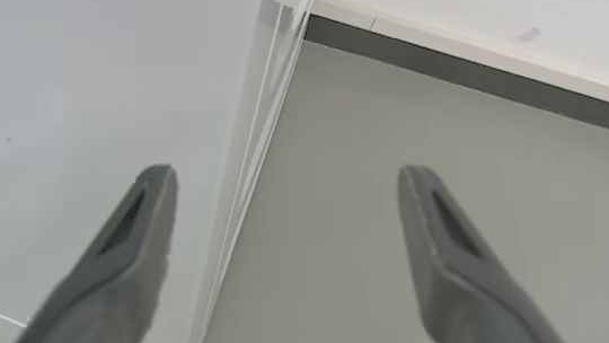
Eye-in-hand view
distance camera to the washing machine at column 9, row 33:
17 cm
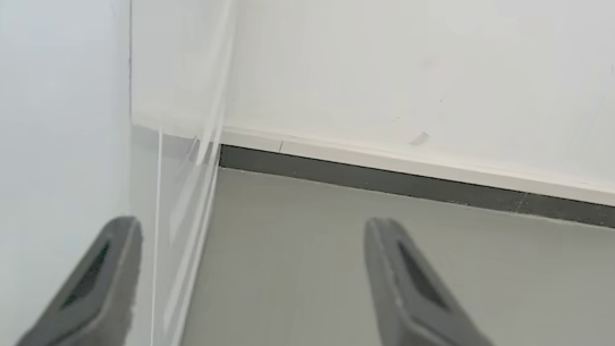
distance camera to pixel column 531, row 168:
92 cm
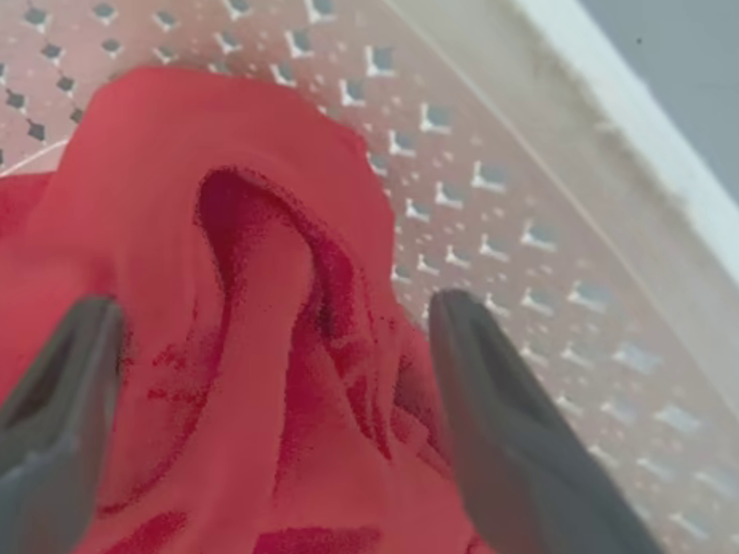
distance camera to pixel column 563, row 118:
13 cm
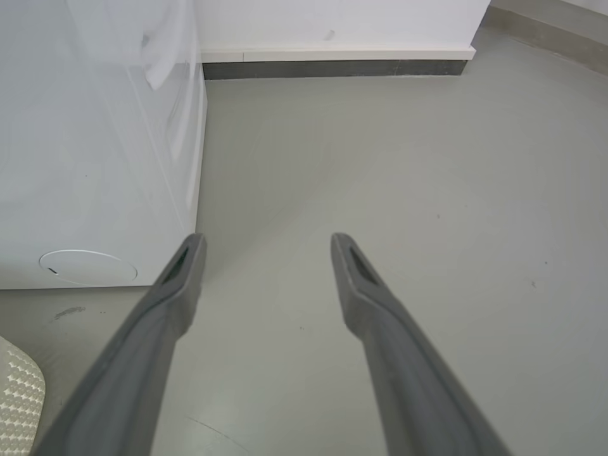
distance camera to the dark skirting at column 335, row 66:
81 cm
